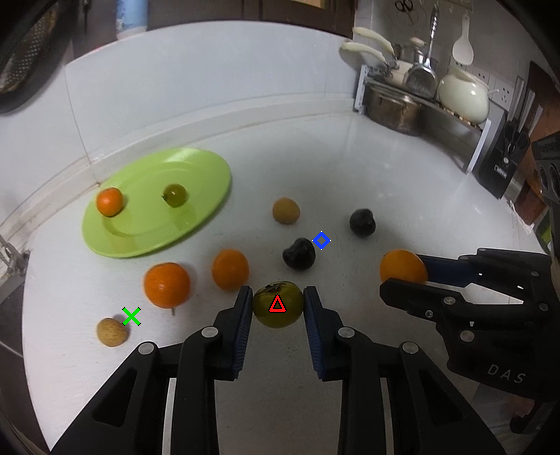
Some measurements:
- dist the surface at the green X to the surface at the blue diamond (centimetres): 19.7
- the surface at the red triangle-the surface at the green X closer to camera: surface at the red triangle
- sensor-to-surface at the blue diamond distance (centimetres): 21.3
